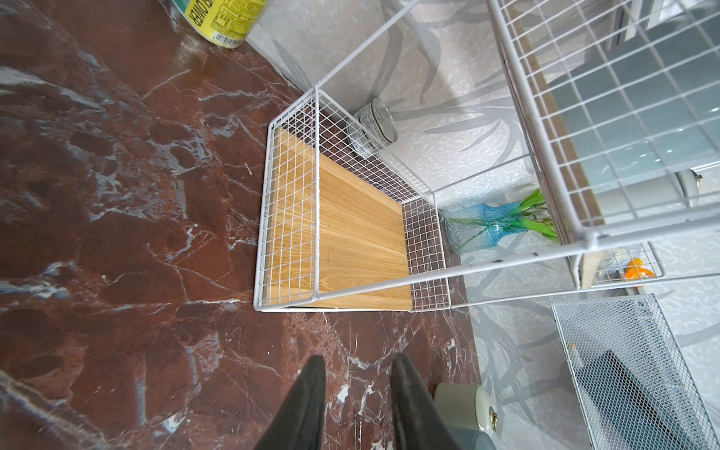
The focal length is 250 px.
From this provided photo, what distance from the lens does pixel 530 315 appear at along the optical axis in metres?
0.727

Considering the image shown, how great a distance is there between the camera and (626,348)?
565mm

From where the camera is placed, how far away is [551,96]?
0.429 ft

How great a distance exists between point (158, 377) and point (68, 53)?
0.217 metres

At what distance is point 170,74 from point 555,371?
950mm

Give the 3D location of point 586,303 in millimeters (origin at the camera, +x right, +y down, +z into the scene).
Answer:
(562, 185, 620)

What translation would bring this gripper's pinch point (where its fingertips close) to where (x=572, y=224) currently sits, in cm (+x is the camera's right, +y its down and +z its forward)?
(8.9, -5.0, 1.0)

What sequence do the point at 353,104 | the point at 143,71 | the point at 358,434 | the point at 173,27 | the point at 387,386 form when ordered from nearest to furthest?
the point at 143,71 < the point at 173,27 < the point at 358,434 < the point at 387,386 < the point at 353,104

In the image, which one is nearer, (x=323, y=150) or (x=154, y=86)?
(x=154, y=86)

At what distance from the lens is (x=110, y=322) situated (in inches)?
6.23

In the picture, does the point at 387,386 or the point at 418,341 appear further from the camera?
the point at 418,341

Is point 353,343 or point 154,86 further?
point 353,343

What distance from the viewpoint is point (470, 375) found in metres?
0.627

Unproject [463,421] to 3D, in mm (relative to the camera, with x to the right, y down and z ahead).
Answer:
(170, 298, 405)

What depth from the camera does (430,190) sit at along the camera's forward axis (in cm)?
70.6

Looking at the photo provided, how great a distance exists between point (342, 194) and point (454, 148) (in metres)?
0.330

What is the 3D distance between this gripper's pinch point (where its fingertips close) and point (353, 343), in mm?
249

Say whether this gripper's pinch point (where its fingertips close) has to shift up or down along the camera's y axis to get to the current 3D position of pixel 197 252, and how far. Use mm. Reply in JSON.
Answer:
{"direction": "up", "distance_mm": 28}

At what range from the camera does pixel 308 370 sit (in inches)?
3.29

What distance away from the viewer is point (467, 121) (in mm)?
492

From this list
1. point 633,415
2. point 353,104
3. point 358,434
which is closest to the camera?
point 358,434

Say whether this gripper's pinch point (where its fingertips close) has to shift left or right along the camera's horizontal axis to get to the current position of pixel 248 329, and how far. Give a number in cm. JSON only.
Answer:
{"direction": "left", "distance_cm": 9.8}

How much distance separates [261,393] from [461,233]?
26.60 inches

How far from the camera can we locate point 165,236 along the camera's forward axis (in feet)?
0.632

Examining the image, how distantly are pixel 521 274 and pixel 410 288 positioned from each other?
20.01 inches

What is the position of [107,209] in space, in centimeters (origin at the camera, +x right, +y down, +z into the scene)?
(-16.9, -0.9, 17.0)
